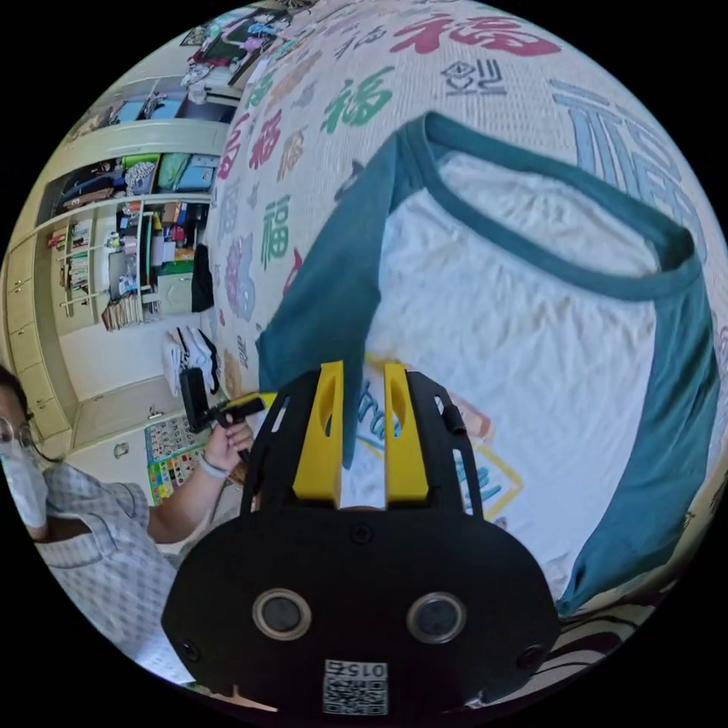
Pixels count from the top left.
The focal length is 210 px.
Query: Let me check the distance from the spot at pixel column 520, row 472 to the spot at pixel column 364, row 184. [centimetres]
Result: 30.2
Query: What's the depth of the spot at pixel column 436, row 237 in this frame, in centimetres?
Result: 14.6
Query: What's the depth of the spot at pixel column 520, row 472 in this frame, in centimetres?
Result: 14.7
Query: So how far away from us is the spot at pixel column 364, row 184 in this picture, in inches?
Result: 6.3
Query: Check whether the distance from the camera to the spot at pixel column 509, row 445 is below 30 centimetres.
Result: Yes
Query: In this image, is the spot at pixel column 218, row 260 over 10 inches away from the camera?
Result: Yes
